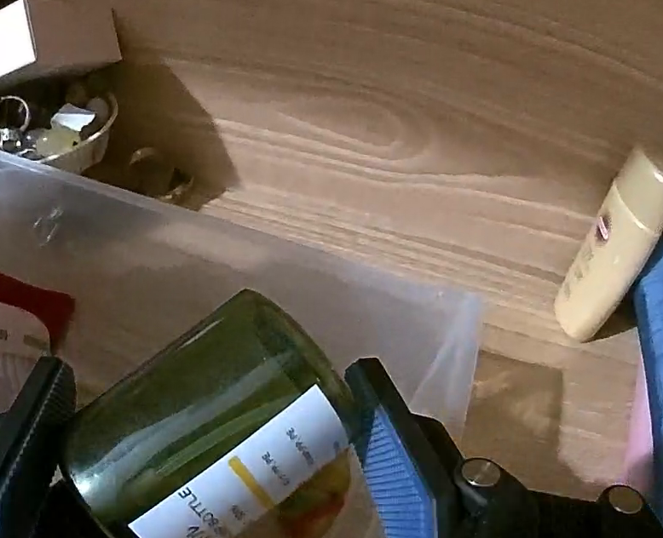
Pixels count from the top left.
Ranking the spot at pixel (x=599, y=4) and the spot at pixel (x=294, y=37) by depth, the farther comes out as the spot at pixel (x=294, y=37).
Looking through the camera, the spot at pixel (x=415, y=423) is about 0.093 m away.
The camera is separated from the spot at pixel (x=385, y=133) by 0.266 m.
